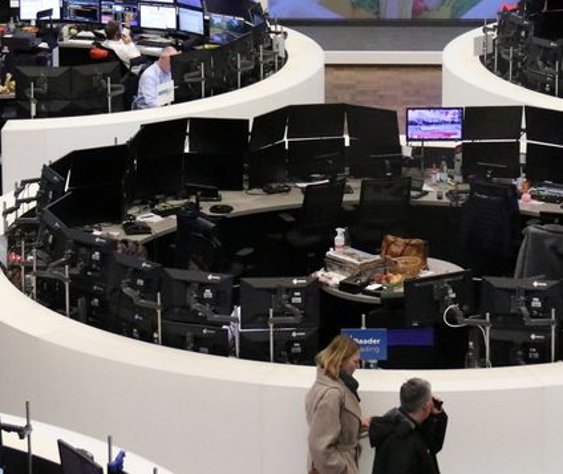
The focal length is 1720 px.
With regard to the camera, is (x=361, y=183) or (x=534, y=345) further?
(x=361, y=183)

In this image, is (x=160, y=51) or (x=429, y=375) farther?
(x=160, y=51)

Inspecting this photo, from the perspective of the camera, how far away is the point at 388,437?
6323 mm

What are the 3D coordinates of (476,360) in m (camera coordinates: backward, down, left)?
(-7.79, 0.56, -0.88)

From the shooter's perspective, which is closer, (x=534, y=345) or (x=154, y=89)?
(x=534, y=345)

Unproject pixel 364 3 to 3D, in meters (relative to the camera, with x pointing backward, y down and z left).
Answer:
(-17.84, -2.43, -0.86)

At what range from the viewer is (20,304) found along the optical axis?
8.16 m

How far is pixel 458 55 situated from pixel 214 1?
7.62 ft

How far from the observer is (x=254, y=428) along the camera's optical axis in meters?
7.20

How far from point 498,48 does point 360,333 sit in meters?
6.58

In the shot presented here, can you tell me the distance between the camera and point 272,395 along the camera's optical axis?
23.4 ft

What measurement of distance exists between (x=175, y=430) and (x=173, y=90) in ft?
17.9

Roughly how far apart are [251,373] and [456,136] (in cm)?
399

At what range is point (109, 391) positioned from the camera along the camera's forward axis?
749cm

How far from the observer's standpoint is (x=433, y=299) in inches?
309

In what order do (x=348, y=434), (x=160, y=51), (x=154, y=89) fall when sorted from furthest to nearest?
1. (x=160, y=51)
2. (x=154, y=89)
3. (x=348, y=434)

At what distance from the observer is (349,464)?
6837 mm

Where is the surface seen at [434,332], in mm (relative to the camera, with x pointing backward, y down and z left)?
(-7762, 431, -691)

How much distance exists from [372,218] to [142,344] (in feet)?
9.47

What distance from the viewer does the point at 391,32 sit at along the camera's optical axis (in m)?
17.9

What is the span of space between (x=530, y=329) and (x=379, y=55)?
412 inches

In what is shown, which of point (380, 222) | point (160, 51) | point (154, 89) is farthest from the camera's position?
point (160, 51)

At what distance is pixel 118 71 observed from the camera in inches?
514
